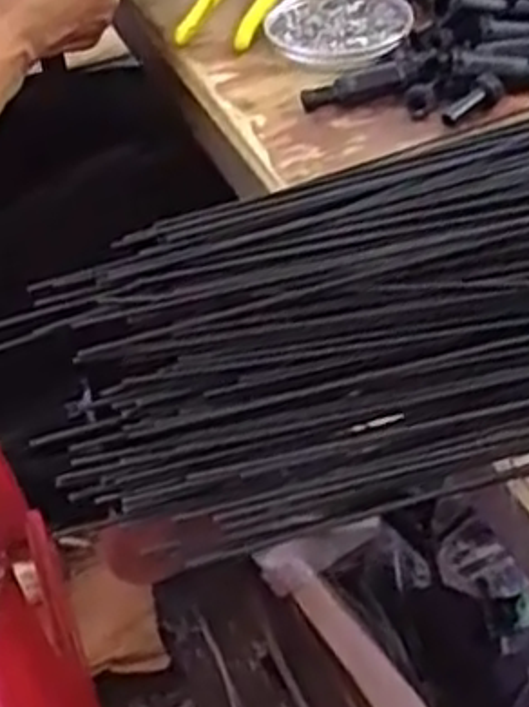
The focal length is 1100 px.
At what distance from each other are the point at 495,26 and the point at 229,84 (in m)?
0.16

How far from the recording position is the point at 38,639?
1122mm

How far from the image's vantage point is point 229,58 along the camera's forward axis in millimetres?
675

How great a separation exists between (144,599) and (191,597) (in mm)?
112

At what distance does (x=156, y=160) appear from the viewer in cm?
78.1

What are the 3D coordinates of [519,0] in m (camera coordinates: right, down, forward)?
(0.151, -0.209, 0.650)

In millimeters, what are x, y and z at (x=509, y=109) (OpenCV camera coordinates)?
(136, -135, 607)

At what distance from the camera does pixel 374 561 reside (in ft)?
3.43

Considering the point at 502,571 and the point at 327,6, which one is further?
the point at 502,571

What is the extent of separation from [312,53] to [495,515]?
0.33 metres

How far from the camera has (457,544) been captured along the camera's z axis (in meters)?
1.04

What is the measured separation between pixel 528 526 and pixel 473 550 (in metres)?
0.62

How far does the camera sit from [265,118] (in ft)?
2.04

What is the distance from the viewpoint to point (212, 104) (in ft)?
2.13

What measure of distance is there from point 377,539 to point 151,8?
53.9 centimetres

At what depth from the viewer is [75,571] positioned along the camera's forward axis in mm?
1237

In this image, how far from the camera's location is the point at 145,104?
840 mm

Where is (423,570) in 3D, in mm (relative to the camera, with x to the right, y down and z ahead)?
(148, 202, 1040)

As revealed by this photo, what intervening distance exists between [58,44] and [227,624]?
26.65 inches
